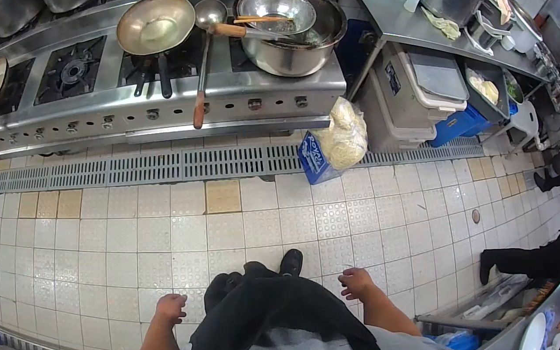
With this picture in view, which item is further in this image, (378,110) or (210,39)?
(378,110)

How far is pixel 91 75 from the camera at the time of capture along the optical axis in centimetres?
77.7

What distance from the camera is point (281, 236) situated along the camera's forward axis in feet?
4.69

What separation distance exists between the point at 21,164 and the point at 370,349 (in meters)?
2.25

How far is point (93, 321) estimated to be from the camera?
1.11m

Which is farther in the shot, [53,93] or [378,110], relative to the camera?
[378,110]

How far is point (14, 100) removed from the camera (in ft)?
2.17

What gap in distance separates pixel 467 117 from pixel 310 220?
3.795ft

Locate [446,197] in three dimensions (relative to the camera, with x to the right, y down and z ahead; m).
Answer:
(1.211, 0.166, 1.670)

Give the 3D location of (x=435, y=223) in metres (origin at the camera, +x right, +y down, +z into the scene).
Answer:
(1.059, 0.321, 1.589)

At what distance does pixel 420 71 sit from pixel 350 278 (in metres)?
1.03

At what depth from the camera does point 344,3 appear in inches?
55.75

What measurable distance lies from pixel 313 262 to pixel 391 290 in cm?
52.3

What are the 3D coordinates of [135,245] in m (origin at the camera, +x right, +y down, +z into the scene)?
(-0.787, 0.400, 1.306)

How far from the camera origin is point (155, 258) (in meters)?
1.30

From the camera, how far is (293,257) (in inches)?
54.27

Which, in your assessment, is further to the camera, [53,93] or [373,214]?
[373,214]

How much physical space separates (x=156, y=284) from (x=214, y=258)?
34.7cm

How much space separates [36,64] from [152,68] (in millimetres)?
632

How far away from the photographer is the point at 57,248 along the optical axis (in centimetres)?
118.4

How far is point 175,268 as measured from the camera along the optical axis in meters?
1.30
